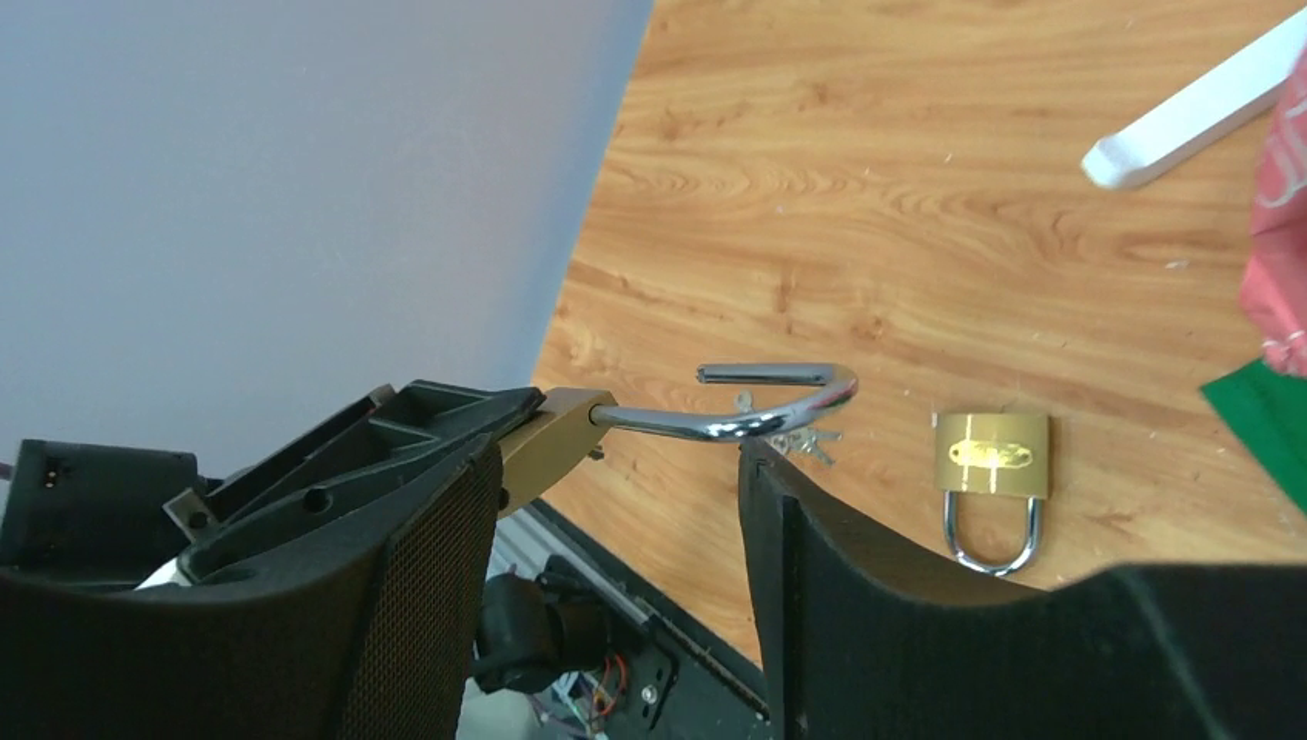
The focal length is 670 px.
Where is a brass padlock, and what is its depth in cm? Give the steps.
Pixel: (991, 446)
Endpoints: (945, 494), (1047, 494)
Apparent size = 1047 − 945 = 102 px
True size ≈ 6.0 cm
Distance = focal length × true size / apparent size = 670 × 6.0 / 102 = 39.4 cm
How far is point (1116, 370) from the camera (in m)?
0.381
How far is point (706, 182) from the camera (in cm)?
65.6
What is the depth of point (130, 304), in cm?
58.5
